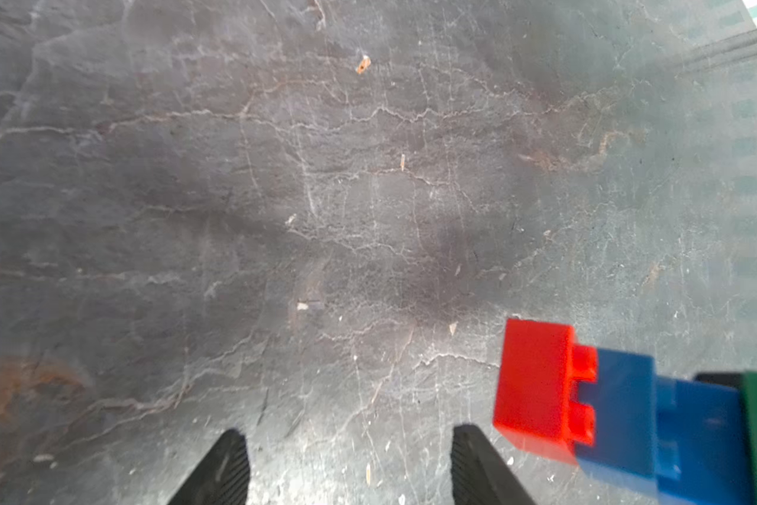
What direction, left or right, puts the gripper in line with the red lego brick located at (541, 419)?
right
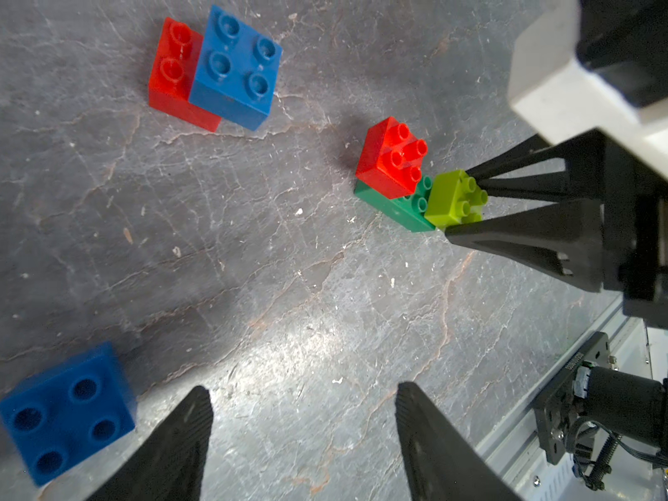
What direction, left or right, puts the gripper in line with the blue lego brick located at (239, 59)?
left
